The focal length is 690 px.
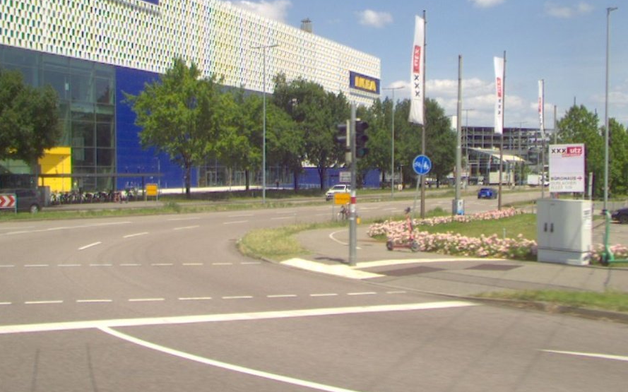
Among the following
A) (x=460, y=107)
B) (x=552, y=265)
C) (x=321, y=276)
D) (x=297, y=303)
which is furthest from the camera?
(x=460, y=107)

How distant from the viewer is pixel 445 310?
32.1 feet

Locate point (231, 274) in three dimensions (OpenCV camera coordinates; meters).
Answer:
(-1.73, 1.56, 14.33)

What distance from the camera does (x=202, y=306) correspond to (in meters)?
9.99

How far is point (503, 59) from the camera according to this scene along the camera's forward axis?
162 ft

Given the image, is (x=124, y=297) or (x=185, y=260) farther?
(x=185, y=260)

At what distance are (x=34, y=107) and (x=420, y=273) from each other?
43.2m

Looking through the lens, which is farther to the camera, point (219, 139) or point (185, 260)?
point (219, 139)

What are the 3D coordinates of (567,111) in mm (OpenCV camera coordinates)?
(26561, -8488, 74370)

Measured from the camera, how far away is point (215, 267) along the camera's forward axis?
16.1 meters

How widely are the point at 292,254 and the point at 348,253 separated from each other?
1.60 meters

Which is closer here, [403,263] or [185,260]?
[403,263]

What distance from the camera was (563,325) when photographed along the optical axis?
8731 millimetres

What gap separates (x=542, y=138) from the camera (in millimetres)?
63393

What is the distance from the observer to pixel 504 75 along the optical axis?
4962 centimetres

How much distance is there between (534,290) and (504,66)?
41.4m

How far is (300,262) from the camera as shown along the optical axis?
1690 cm

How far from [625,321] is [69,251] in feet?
49.7

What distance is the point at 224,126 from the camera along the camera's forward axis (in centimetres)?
7460

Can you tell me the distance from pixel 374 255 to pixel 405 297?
729 cm

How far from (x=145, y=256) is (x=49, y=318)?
1003 cm

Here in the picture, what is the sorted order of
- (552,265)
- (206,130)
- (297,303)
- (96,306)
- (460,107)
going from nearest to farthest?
(96,306)
(297,303)
(552,265)
(460,107)
(206,130)

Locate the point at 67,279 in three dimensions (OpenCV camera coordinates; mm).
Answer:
(-4650, 1512, 12826)
